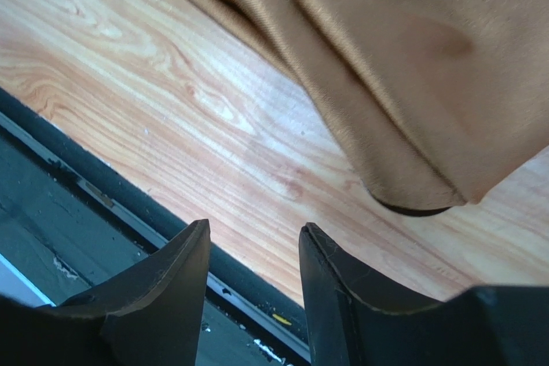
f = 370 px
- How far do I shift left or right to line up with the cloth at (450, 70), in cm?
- right 6.4 cm
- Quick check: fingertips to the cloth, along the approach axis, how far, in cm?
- ~2.3 cm
